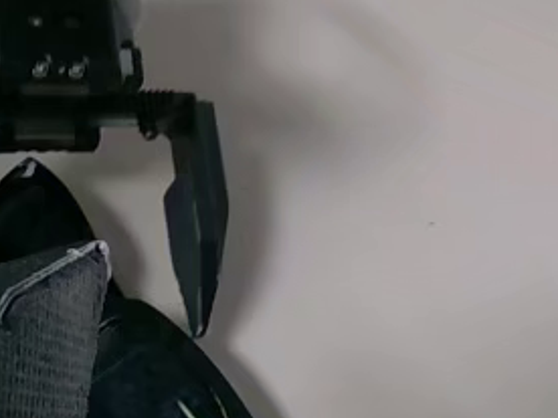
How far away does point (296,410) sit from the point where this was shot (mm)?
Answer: Around 240 mm
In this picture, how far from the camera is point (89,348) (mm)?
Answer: Around 96 mm
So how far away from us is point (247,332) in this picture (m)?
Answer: Around 0.259 m
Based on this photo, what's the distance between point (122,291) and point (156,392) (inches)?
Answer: Around 2.2 in
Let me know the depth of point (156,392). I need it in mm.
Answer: Around 224 mm
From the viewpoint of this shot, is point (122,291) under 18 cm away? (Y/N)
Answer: N
